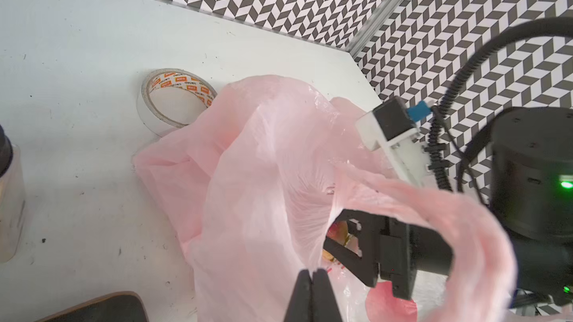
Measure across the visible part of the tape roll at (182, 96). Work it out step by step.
Actual size ≈ 9.0 cm
Edges: (143, 123), (195, 75)
Size in pixels = √((195 - 143)² + (123 - 75)²) = 71 px
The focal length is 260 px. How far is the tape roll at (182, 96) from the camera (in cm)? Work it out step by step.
Distance from the camera = focal length · actual size / size in pixels = 260 · 9.0 / 71 = 33.0 cm
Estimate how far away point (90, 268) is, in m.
0.209
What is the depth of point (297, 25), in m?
0.650
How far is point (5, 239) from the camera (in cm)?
16.3
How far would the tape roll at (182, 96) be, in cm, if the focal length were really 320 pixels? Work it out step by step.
Distance from the camera = focal length · actual size / size in pixels = 320 · 9.0 / 71 = 40.6 cm
